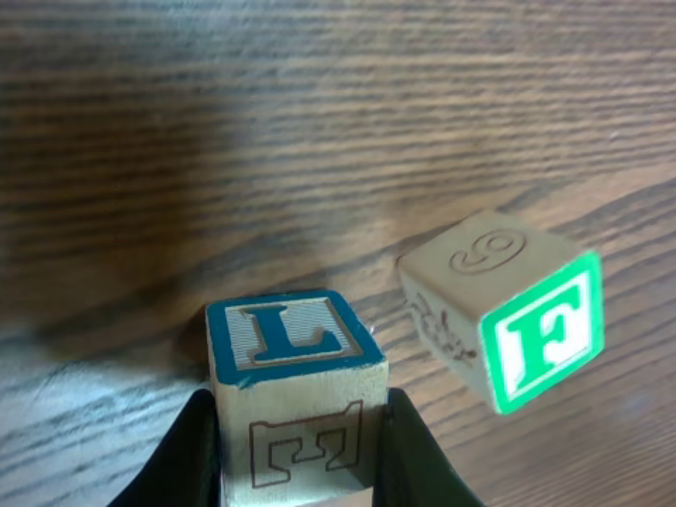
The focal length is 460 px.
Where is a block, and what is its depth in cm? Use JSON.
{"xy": [297, 364], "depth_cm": 8.1}
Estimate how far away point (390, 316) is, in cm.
11.8
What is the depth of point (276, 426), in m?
0.079
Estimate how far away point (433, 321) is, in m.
0.107
